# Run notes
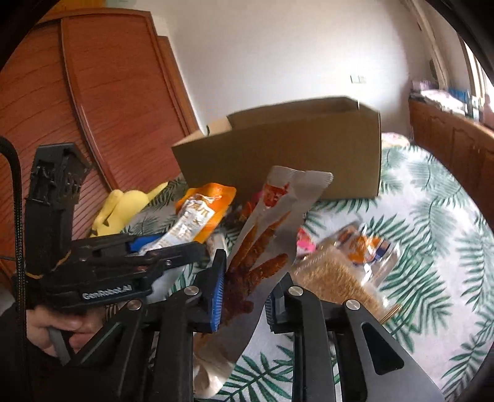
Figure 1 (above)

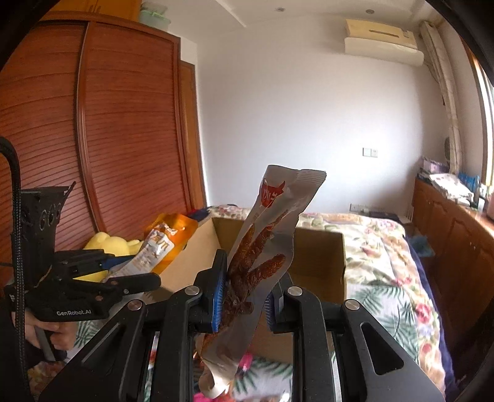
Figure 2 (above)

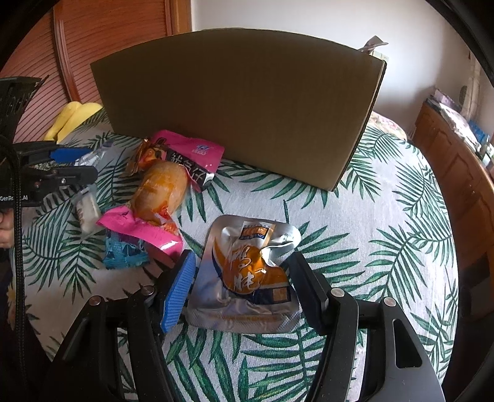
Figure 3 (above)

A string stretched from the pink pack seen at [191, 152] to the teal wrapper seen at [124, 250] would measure 9.6 cm.
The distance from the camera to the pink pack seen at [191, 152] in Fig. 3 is 15.3 cm.
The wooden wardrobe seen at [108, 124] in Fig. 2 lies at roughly 70.1 cm from the camera.
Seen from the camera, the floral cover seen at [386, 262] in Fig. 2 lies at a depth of 69.9 cm.
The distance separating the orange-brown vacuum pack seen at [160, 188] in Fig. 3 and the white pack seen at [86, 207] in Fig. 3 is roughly 8.7 cm.
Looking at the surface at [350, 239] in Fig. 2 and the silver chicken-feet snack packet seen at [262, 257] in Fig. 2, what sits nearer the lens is the silver chicken-feet snack packet seen at [262, 257] in Fig. 2.
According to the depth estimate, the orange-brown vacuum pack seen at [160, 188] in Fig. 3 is 11.8 cm from the camera.
